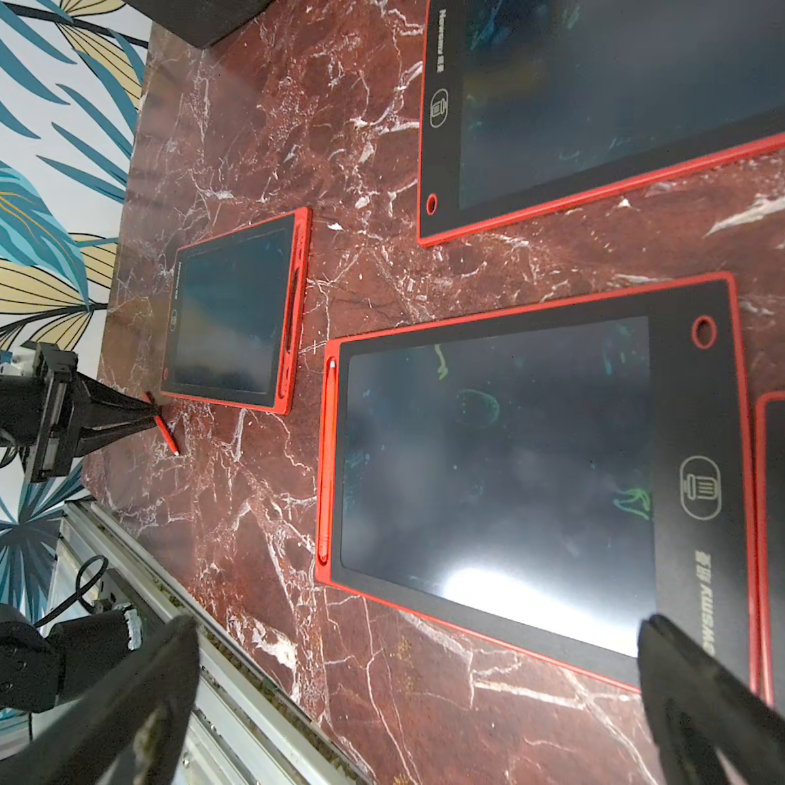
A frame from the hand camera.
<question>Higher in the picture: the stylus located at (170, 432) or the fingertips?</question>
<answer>the stylus located at (170, 432)</answer>
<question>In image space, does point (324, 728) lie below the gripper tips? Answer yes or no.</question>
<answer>yes</answer>
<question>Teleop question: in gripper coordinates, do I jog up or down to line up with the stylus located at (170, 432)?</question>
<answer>down</answer>
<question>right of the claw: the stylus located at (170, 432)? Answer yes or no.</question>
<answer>no</answer>
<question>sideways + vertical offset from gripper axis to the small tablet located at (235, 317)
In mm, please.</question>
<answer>154 mm to the left, 30 mm down</answer>
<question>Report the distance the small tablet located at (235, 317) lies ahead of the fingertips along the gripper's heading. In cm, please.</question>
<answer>approximately 29.5 cm</answer>
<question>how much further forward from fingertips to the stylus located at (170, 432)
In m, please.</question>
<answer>approximately 0.311 m</answer>
